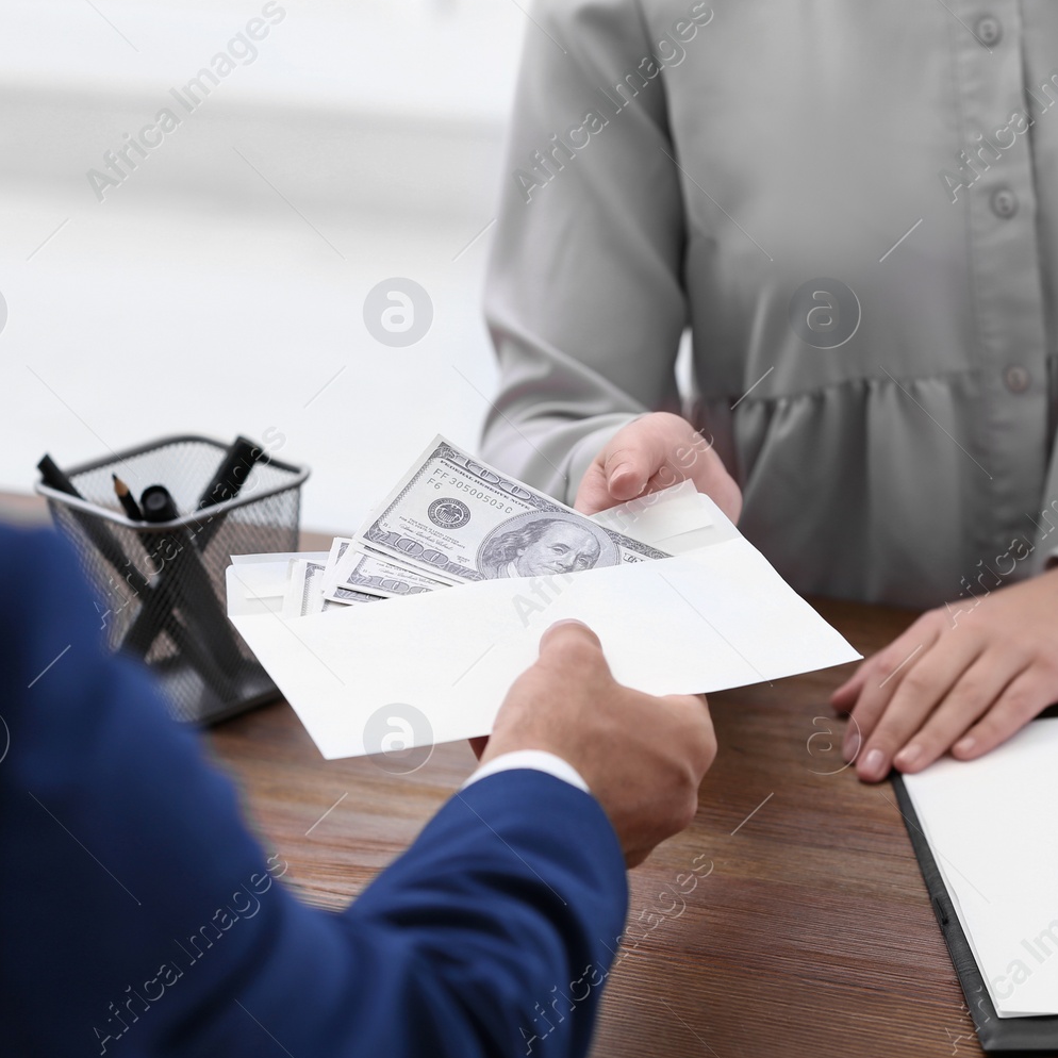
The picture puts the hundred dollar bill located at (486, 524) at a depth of 0.751 m.
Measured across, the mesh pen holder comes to 0.085 m.
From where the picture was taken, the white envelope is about 0.687 m away.
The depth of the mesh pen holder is 0.787 m.
